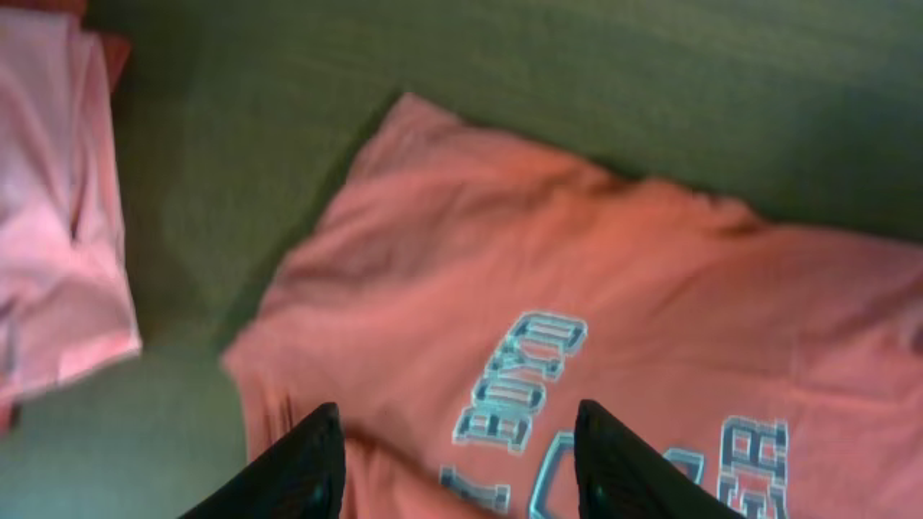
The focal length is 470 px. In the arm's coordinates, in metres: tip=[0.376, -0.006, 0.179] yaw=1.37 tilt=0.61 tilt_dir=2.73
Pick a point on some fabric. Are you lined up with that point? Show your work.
Fabric: pixel (511, 283)
Spot straight below the gripper: (413, 360)
Error right in the picture ≈ 0.060 m
Error up in the picture ≈ 0.047 m
Picture right, in the arm's axes = (cos(yaw), sin(yaw)) = (cos(1.37), sin(1.37)) = (0.199, 0.980)
Picture up, in the arm's axes = (-sin(yaw), cos(yaw)) = (-0.980, 0.199)
Move = error right × picture right + error up × picture up = 0.060 × (0.199, 0.980) + 0.047 × (-0.980, 0.199) = (-0.034, 0.068) m
Goal = tip + move = (0.376, -0.006) + (-0.034, 0.068) = (0.342, 0.062) m
Length of the move = √((-0.034)² + 0.068²) = 0.076 m
Lined up (within 0.02 m)? 0.076 ≥ 0.02, so no
